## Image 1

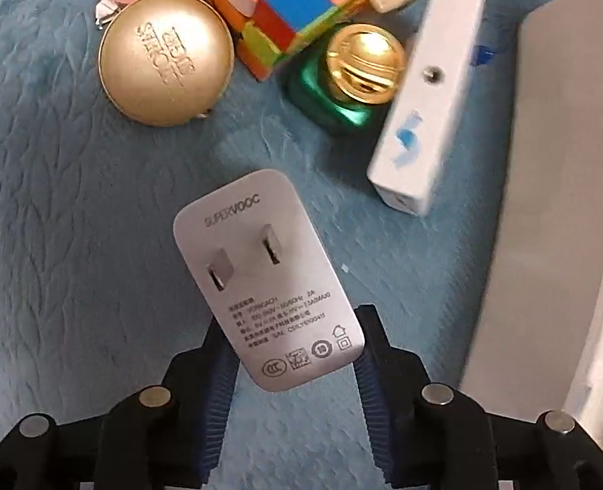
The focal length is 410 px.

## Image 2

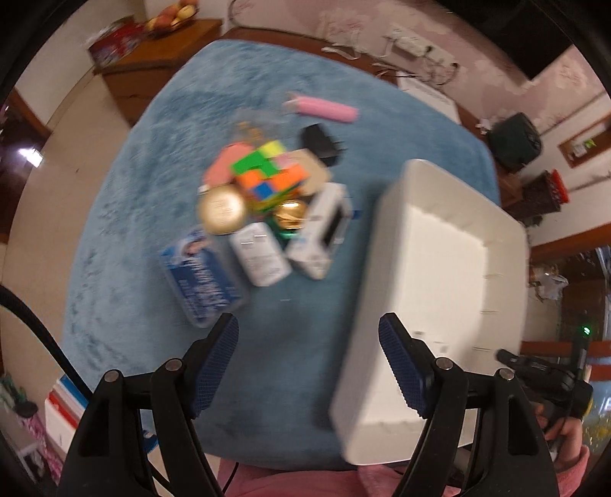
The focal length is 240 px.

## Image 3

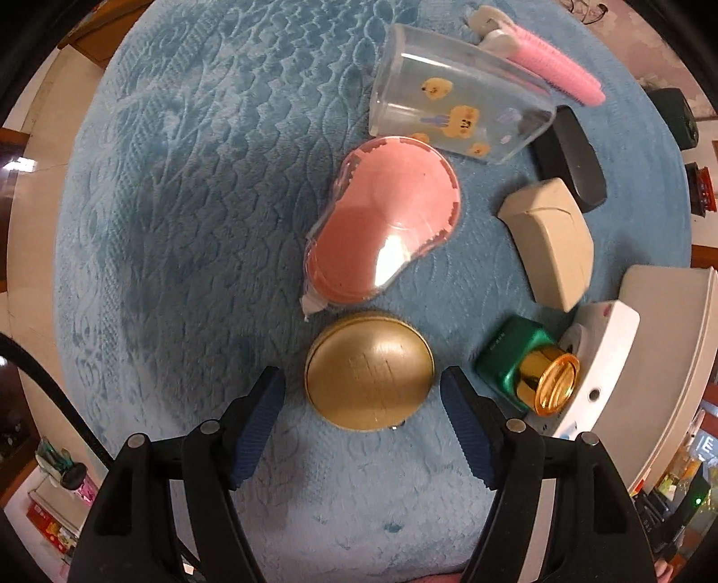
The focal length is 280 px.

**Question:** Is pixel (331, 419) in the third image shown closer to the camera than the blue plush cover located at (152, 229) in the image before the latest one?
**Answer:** yep

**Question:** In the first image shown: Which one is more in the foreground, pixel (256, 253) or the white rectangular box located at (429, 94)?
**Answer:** pixel (256, 253)

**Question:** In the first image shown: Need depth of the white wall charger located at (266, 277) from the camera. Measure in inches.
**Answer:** 3.7 in

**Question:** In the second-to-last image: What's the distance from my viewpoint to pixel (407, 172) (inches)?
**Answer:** 9.1 in

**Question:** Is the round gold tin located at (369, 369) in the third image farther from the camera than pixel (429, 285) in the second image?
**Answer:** nope

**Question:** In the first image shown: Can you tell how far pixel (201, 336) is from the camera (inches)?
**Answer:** 7.3 in

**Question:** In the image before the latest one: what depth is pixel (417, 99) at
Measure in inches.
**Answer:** 15.2 in

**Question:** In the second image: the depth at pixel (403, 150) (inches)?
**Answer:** 13.5 in

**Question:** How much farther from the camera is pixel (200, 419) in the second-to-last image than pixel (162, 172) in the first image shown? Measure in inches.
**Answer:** 1.9 in

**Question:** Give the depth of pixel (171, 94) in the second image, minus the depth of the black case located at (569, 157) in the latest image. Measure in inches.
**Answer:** 7.5 in

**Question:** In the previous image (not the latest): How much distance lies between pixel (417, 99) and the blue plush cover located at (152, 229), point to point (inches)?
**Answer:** 21.6 in

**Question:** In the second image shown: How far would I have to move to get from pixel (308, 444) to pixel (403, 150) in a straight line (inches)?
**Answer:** 18.3 in

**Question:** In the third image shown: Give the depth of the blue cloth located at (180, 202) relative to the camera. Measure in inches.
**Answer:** 3.7 in

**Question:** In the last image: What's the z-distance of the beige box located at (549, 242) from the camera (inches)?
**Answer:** 3.8 in

